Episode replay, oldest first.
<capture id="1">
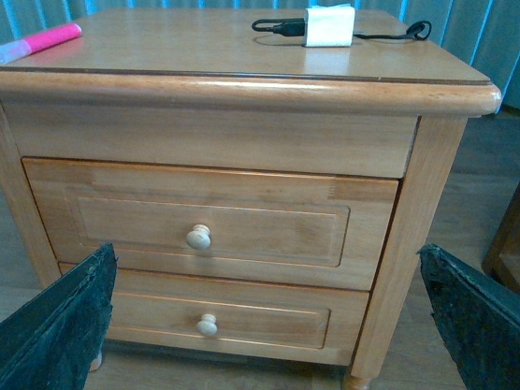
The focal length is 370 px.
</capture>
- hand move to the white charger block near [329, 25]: 9.0 cm right, 0.8 cm up, 32.2 cm forward
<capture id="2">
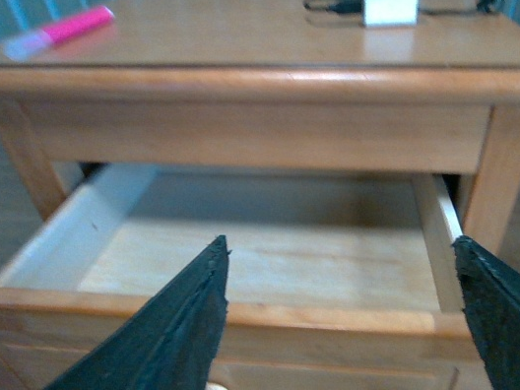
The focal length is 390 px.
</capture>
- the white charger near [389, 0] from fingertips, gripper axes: 6.9 cm right, 1.7 cm up, 30.0 cm forward
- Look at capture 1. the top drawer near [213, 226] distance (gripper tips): 29.5 cm
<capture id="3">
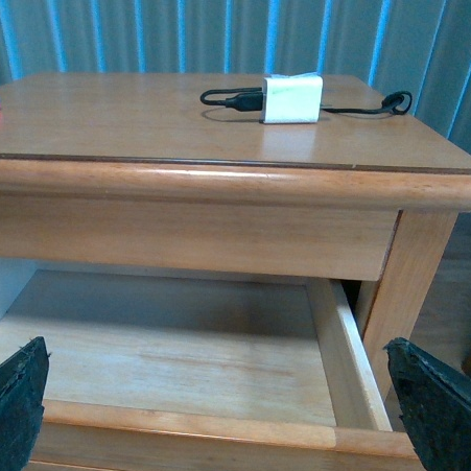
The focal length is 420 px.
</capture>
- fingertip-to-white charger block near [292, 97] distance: 31.3 cm
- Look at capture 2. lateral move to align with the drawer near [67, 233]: 22.4 cm left
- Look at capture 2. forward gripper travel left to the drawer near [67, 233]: 19.8 cm
